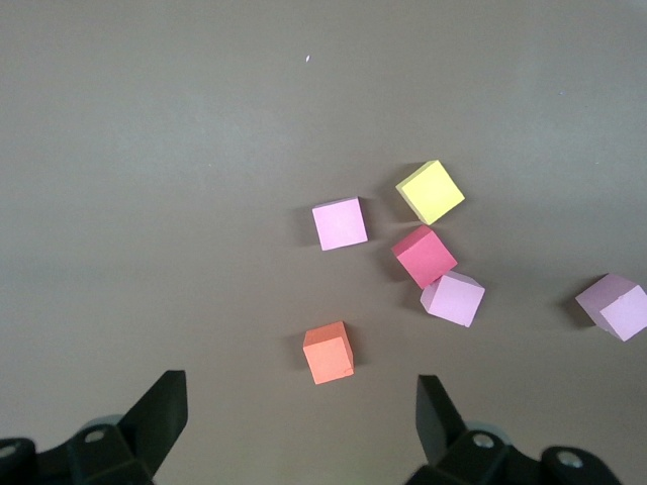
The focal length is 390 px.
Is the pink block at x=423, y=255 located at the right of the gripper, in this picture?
Yes
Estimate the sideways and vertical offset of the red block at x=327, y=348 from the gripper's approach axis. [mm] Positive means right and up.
(+10, -119)
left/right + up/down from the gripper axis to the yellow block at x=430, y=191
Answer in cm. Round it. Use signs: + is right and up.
(+15, +10)
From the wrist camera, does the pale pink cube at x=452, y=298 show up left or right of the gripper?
right
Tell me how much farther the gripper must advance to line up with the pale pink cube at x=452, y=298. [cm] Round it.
38
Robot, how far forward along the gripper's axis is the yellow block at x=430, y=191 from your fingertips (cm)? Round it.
37
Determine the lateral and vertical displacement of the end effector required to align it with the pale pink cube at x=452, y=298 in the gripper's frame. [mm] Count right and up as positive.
(+184, -43)
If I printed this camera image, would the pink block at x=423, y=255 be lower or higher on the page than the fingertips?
Higher
